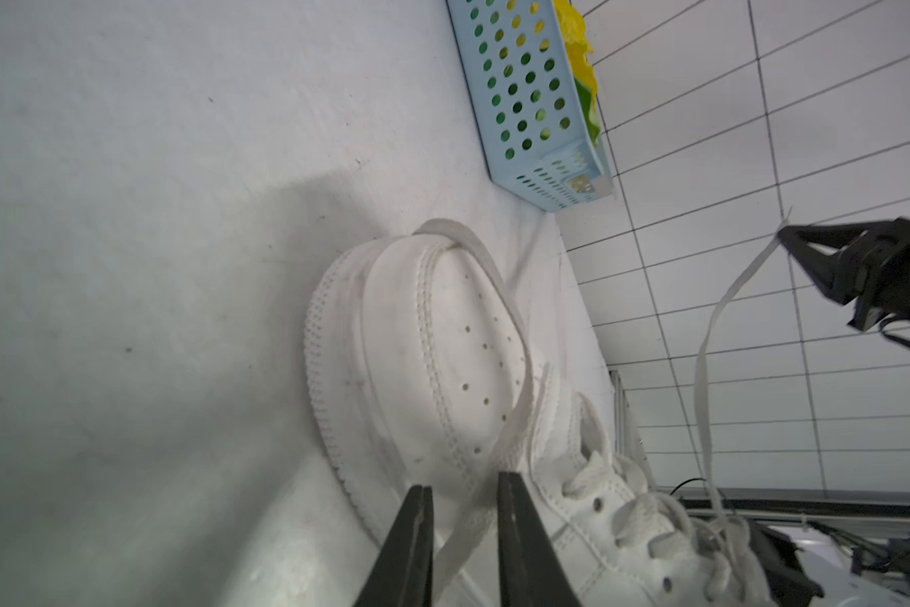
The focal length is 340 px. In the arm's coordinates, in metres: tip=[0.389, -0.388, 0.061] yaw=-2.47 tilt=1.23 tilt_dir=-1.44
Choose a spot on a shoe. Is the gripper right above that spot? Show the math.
Shoe: at (440, 404)
Going straight down, the gripper lands at: (446, 497)
Gap right in the picture ≈ -0.016 m
Gap up in the picture ≈ 0.020 m
Picture right, in the arm's axes = (cos(yaw), sin(yaw)) = (cos(-2.47), sin(-2.47)) = (-0.783, -0.622)
Picture up, in the arm's axes = (-sin(yaw), cos(yaw)) = (0.622, -0.783)
Move = gap right * picture right + gap up * picture up = -0.016 * (-0.783, -0.622) + 0.020 * (0.622, -0.783) = (0.025, -0.006) m
Goal = tip + move = (0.389, -0.388) + (0.025, -0.006) = (0.414, -0.394) m
Length of the move = sqrt(0.025^2 + (-0.006)^2) = 0.026 m
Lined up (within 0.02 m)? 0.026 >= 0.02, so no
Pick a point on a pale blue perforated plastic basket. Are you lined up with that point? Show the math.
Pale blue perforated plastic basket: at (546, 162)
Going straight down, the gripper lands at: (446, 497)
Gap right in the picture ≈ 0.115 m
Gap up in the picture ≈ 0.217 m
Picture right, in the arm's axes = (cos(yaw), sin(yaw)) = (cos(-2.47), sin(-2.47)) = (-0.783, -0.622)
Picture up, in the arm's axes = (-sin(yaw), cos(yaw)) = (0.622, -0.783)
Move = gap right * picture right + gap up * picture up = 0.115 * (-0.783, -0.622) + 0.217 * (0.622, -0.783) = (0.045, -0.241) m
Goal = tip + move = (0.389, -0.388) + (0.045, -0.241) = (0.434, -0.629) m
Length of the move = sqrt(0.045^2 + (-0.241)^2) = 0.245 m
Lined up (within 0.02 m)? 0.245 >= 0.02, so no
